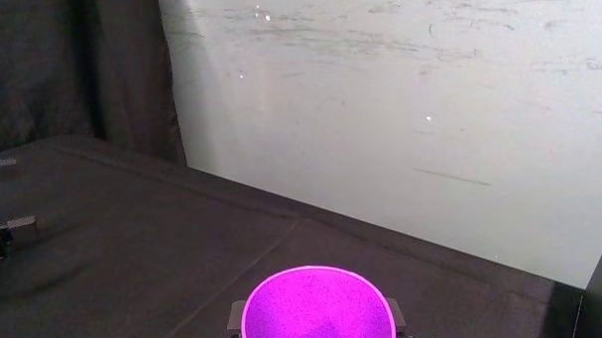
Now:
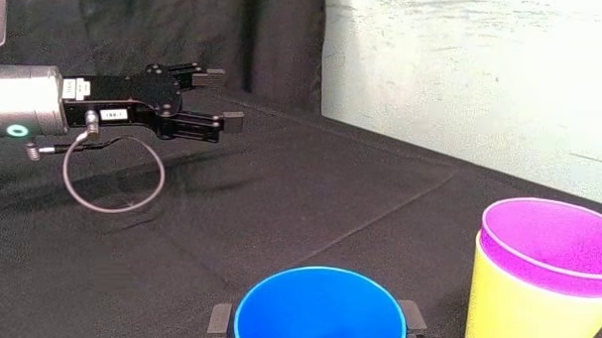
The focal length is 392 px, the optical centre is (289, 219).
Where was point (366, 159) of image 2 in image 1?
[211, 217]
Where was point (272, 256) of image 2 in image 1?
out of view
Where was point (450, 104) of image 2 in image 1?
[307, 128]
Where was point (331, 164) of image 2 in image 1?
[173, 230]
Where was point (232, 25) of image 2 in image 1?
[64, 67]
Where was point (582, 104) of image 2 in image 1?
[416, 124]
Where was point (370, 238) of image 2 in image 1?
[200, 332]
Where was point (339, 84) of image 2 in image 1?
[202, 112]
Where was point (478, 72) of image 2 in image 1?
[326, 97]
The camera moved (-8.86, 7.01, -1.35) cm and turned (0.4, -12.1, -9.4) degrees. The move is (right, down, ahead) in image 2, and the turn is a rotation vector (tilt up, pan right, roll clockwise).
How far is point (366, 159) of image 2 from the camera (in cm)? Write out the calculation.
In image 1: (211, 217)
Lens distortion: small
Without the rotation = (211, 217) rotated by (-0.4, 12.1, 9.4) degrees = (296, 214)
Parallax in x = 296 − 366 = -70 px
Pixels from centre = 296 − 289 = 7 px
Depth = (focal length × move right − pixels from centre × move ahead) / parallax = (392 × (-8.86) − 7 × (-1.35)) / (-70) = (-3473.12 − (-9.45)) / (-70) = -3463.67 / (-70) = 49.5 cm
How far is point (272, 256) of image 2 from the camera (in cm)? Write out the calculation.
In image 1: out of view, so can't triangulate
Depth ≈ 31.9 cm
